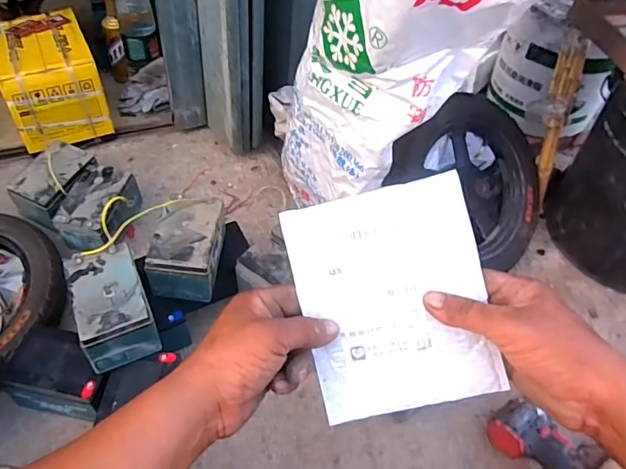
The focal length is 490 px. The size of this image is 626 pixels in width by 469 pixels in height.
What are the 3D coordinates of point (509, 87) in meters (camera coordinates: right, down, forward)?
(0.470, -0.355, 1.184)

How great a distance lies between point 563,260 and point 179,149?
877 millimetres

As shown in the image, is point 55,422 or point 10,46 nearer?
point 55,422

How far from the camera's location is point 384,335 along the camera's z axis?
409mm

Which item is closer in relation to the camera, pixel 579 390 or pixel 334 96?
pixel 579 390

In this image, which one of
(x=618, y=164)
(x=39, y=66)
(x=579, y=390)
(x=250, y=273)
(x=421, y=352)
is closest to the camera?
(x=579, y=390)

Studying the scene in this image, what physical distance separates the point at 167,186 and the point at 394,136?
57.9 centimetres

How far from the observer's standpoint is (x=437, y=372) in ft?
1.340

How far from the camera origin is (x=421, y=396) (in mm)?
410

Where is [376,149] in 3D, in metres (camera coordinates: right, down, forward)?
(0.091, -0.124, 0.706)

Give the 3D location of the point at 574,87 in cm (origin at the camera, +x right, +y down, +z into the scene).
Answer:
(48.0, -27.3, 91.8)

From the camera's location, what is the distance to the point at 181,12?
96.5 centimetres

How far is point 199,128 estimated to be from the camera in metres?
1.178

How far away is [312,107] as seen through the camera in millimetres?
759

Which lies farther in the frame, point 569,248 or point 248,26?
point 569,248

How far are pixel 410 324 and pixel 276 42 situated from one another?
764 millimetres

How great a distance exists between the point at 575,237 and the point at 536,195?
0.357 ft

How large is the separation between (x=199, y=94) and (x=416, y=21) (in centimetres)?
69.7

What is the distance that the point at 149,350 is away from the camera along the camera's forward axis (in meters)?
0.715

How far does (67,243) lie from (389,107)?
0.673 metres

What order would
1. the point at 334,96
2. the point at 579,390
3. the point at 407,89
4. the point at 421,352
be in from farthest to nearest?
the point at 334,96 → the point at 407,89 → the point at 421,352 → the point at 579,390

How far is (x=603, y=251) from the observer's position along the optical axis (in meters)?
0.967

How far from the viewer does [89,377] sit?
2.315 feet
